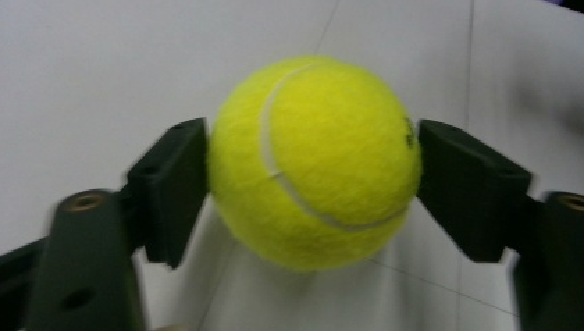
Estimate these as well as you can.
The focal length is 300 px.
1. Guess how far the spot at 333,168 is from the lens.
(A) 2.9 cm
(B) 4.4 cm
(C) 6.6 cm
(C)
2. need distance the spot at 481,295 to the spot at 377,308
(A) 4.7 cm
(B) 33.8 cm
(C) 17.5 cm
(D) 9.1 cm
(A)
3. Is the spot at 164,257 or is the spot at 29,13 the farther one from the camera?
(A) the spot at 164,257
(B) the spot at 29,13
(B)
4. Compute the norm of the vector from the spot at 301,256 to the spot at 333,168.
2.5 cm
5. camera to the spot at 377,308 distance pls
(A) 8.2 cm
(B) 16.2 cm
(C) 11.5 cm
(D) 22.8 cm
(C)
